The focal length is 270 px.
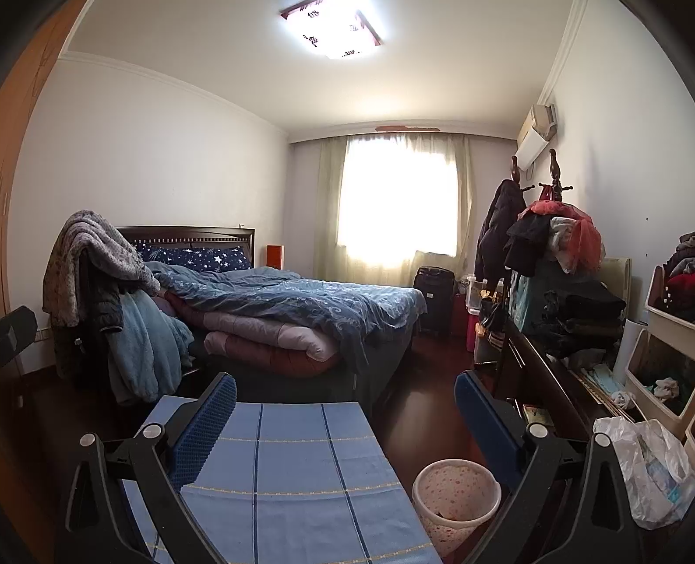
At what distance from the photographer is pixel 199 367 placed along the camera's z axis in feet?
3.114

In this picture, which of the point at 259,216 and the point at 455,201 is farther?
the point at 259,216

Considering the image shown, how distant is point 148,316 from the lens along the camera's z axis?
2.480 feet

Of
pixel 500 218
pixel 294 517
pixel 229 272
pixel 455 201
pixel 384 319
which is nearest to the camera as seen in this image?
pixel 294 517

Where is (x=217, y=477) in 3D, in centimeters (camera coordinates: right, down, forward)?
(-25.3, 37.5, 37.1)

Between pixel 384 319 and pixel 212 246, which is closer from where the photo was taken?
pixel 384 319

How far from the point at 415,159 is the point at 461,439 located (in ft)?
10.287

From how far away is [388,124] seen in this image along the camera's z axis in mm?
3123

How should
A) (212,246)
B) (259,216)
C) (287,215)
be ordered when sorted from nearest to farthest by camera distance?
(212,246) < (259,216) < (287,215)

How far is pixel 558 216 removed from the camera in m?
0.865

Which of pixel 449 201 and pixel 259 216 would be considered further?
pixel 259 216

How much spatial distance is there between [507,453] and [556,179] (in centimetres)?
197.2

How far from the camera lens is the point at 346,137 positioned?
344.8 centimetres

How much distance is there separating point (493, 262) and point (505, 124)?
2.201 metres

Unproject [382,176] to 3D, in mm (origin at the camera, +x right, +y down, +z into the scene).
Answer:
(461, -1393, 3325)

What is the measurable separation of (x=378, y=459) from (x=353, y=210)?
10.878 ft

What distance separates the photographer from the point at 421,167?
3.128 m

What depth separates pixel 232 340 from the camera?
0.932 metres

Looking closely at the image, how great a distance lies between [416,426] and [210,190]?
115.01 inches

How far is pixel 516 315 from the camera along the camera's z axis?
1142 millimetres

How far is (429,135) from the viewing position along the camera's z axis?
304.2 cm

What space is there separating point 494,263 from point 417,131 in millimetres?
2331

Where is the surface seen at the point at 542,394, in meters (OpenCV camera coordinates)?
(0.648, 0.361, 0.654)
